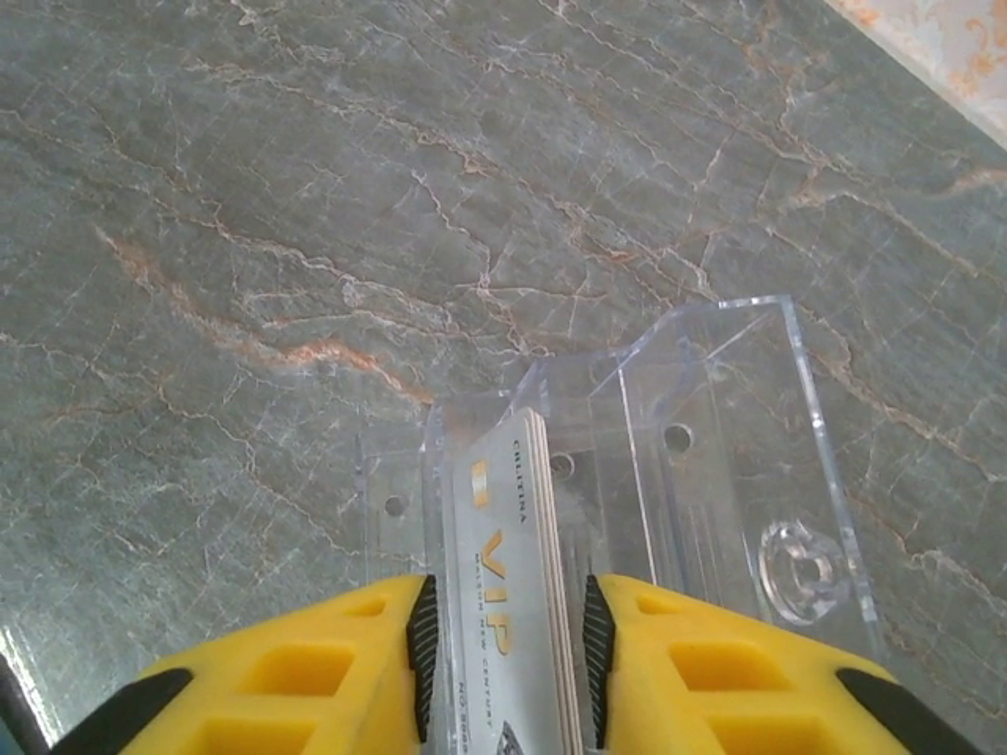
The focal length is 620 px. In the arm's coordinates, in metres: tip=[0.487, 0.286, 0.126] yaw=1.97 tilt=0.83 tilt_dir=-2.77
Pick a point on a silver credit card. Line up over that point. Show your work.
Silver credit card: pixel (512, 659)
Where the gripper would land: (506, 605)
Offset right in the picture: about 0.001 m
Offset up in the picture: about -0.010 m
Picture right, in the arm's axes = (cos(yaw), sin(yaw)) = (cos(1.97), sin(1.97)) = (-0.389, 0.921)
Picture up, in the arm's axes = (-sin(yaw), cos(yaw)) = (-0.921, -0.389)
Move = offset right * picture right + offset up * picture up = 0.001 * (-0.389, 0.921) + (-0.010) * (-0.921, -0.389) = (0.009, 0.005) m
Goal = tip + move = (0.487, 0.286) + (0.009, 0.005) = (0.496, 0.291) m
Length of the move = sqrt(0.009^2 + 0.005^2) = 0.010 m
Already lined up (within 0.02 m)? 0.010 < 0.02, so yes
